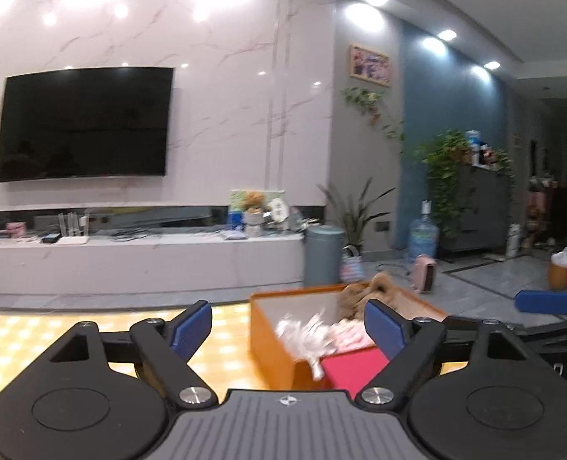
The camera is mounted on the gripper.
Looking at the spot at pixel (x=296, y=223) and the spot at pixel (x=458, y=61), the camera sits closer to the spot at pixel (x=296, y=223).
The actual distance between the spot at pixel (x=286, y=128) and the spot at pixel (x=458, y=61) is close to 2.25 m.
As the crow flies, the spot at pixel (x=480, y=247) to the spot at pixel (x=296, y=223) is 2.04 m.
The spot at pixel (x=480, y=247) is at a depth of 2.74 m.
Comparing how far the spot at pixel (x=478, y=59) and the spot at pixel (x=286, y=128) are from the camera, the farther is the spot at pixel (x=478, y=59).
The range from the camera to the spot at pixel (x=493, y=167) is 2.71 m.
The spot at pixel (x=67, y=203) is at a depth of 1.59 m.
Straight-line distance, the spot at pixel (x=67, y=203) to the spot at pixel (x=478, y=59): 4.16 m.
